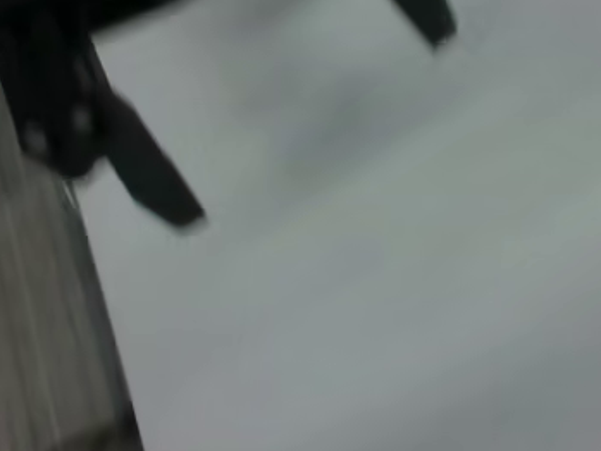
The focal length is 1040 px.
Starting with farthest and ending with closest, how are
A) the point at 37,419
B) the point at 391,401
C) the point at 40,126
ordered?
the point at 37,419 → the point at 391,401 → the point at 40,126

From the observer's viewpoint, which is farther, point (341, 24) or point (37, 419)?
point (37, 419)

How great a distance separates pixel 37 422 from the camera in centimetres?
146.1

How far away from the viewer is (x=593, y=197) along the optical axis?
0.926 ft

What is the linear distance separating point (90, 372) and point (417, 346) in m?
1.20

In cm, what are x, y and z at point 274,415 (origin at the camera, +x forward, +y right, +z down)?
(30.7, -0.7, 5.5)

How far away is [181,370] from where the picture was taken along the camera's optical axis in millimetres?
331

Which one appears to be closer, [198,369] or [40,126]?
[40,126]

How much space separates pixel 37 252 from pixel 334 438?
135.1 centimetres

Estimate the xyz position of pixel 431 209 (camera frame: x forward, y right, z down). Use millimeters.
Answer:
(307, 39, -5)

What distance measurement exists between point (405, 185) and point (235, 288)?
6.4 cm

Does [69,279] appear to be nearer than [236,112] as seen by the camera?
No

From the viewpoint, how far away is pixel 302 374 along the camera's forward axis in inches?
12.11

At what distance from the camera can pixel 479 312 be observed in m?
0.29

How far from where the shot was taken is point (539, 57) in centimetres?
31.0

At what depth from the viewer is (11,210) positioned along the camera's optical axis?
1653 mm

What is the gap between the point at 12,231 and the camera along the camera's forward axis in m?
1.63

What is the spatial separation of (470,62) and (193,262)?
4.36 inches

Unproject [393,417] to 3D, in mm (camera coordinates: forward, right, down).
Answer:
(287, 26, 53)

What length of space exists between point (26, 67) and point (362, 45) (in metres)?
0.15

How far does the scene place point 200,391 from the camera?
0.32m

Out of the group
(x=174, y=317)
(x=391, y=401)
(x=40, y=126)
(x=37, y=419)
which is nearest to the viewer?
(x=40, y=126)

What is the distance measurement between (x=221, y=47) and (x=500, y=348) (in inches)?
6.44
